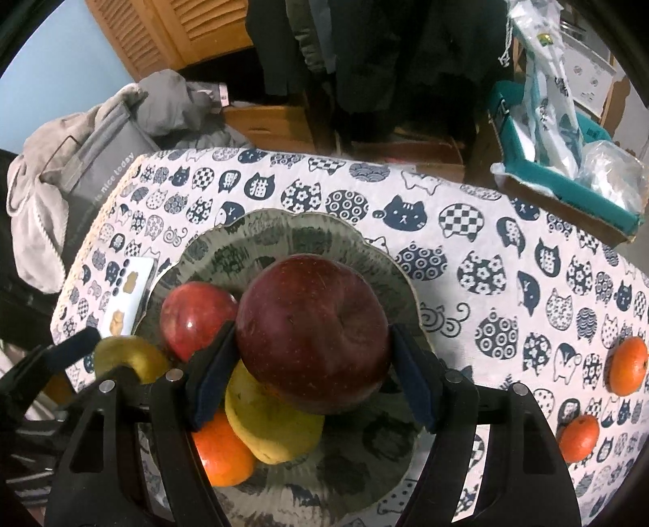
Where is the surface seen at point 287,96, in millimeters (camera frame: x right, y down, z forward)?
(-76, -477, 603)

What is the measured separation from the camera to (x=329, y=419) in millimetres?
157

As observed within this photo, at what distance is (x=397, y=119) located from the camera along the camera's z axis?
57.0 cm

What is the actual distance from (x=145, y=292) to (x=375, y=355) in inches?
11.13

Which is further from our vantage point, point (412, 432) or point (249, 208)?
point (249, 208)

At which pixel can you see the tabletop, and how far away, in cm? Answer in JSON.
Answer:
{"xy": [467, 227], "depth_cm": 17.7}

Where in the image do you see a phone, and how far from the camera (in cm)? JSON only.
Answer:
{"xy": [130, 292], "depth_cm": 25.5}

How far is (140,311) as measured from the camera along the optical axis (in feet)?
0.811

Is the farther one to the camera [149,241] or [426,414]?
[149,241]

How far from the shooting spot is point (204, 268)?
0.243m

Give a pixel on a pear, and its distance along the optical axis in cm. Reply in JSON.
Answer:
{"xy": [272, 426], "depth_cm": 11.5}

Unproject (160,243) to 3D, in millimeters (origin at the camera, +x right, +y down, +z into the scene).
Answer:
(-203, -25, 285)

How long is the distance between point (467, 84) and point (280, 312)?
483mm

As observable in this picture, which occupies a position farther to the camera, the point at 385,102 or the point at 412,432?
the point at 385,102

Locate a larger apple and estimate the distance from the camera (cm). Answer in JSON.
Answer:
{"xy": [312, 333], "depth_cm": 8.8}

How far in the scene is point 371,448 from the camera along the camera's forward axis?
13.3 centimetres

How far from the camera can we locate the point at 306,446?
0.120 meters

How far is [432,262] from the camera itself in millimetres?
180

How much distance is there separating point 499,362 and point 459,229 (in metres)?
0.111

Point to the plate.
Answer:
[357, 243]

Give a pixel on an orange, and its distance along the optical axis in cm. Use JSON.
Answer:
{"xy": [223, 458], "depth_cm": 11.5}

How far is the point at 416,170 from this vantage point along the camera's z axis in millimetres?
497

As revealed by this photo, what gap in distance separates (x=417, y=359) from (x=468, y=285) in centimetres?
10.7
